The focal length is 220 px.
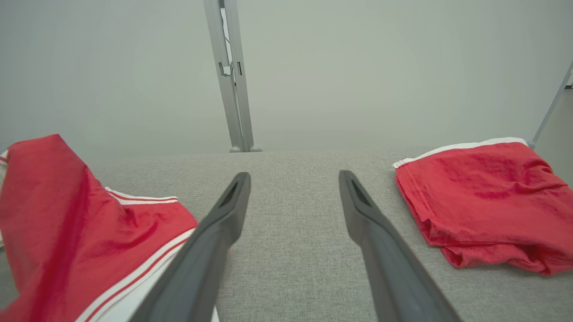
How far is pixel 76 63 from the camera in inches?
24.49

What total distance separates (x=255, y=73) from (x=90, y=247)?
1.833 feet

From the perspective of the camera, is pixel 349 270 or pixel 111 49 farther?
pixel 111 49

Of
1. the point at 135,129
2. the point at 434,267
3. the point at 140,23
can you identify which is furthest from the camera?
the point at 135,129

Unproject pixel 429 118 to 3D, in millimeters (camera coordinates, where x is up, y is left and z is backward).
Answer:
(130, -444, -683)

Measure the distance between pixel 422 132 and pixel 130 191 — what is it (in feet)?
2.567

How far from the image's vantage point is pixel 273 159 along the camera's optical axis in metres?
0.396

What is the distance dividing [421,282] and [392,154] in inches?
15.10

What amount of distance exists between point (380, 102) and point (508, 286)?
56.4 centimetres

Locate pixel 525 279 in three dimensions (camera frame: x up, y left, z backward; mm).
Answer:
(-110, -219, -190)

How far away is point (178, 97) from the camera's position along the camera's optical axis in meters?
0.670

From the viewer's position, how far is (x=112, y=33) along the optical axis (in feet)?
1.919

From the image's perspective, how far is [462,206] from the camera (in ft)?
0.764

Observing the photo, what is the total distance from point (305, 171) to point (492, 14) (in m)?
0.662

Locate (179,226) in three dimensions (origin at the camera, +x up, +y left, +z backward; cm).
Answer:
(-6.6, 10.7, -22.0)

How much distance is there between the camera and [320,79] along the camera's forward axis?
63.7 cm

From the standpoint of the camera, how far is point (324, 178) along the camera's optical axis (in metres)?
0.337

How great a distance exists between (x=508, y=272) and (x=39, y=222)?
16.90 inches

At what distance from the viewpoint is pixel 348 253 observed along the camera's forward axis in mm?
222

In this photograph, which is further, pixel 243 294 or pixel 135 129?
pixel 135 129

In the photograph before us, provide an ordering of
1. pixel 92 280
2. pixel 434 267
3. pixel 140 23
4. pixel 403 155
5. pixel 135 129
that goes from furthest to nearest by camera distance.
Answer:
pixel 135 129
pixel 140 23
pixel 403 155
pixel 434 267
pixel 92 280

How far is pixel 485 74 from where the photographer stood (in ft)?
2.007

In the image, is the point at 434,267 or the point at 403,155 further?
the point at 403,155
